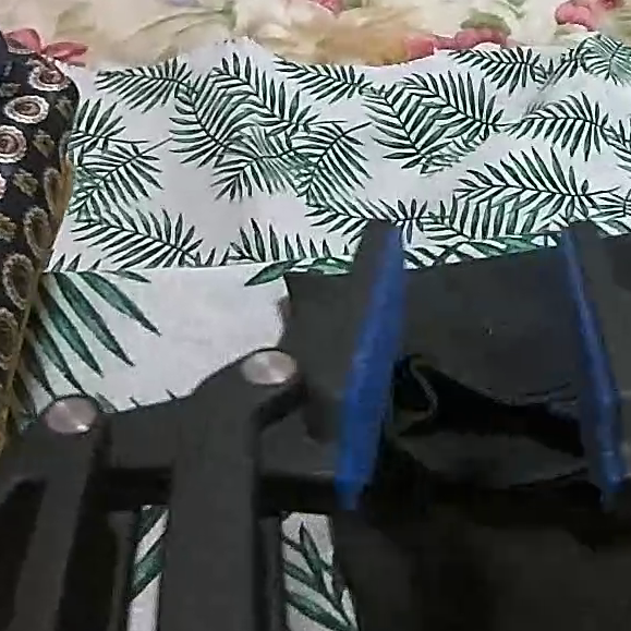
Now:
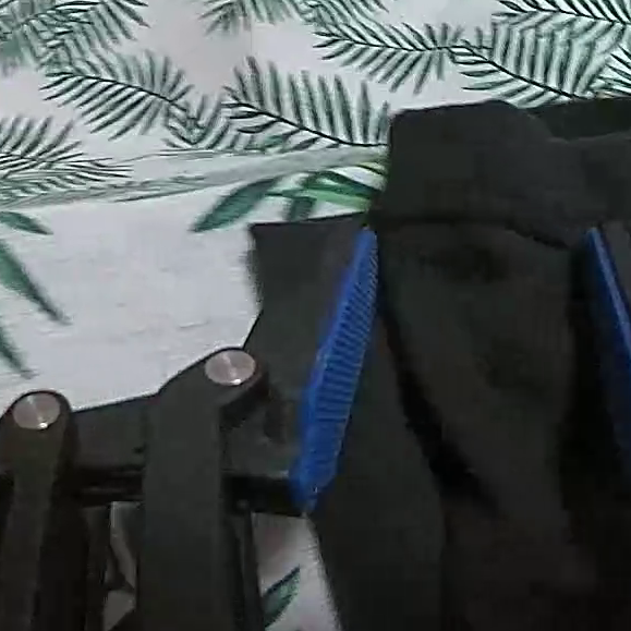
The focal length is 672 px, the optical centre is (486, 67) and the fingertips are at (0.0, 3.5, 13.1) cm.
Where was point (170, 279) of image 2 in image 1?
[226, 314]
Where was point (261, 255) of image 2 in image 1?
[293, 301]
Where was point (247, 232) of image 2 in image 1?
[284, 284]
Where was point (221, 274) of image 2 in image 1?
[263, 312]
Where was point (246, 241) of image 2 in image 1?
[283, 290]
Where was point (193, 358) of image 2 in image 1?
[230, 359]
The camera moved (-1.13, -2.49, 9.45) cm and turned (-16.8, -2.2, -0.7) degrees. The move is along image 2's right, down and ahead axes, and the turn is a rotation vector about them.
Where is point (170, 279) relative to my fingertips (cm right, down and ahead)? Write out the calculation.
In image 1: (226, 314)
Lens distortion: too large to triangulate
Depth by eye ≈ 12.1 cm
Right of the camera ≈ -6.4 cm
Down from the camera ≈ 4.3 cm
From the fingertips = (right, down, depth) - fingertips = (-6.4, 4.3, 12.1) - (0.0, 3.5, 13.1) = (-6.4, 0.8, -1.0) cm
Would closing now pinch that exact spot? no
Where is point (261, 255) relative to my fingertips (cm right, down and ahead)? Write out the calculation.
In image 1: (293, 301)
Lens distortion: too large to triangulate
Depth by eye ≈ 12.7 cm
Right of the camera ≈ -4.6 cm
Down from the camera ≈ 3.8 cm
From the fingertips = (right, down, depth) - fingertips = (-4.6, 3.8, 12.7) - (0.0, 3.5, 13.1) = (-4.6, 0.3, -0.4) cm
Would closing now pinch that exact spot? maybe
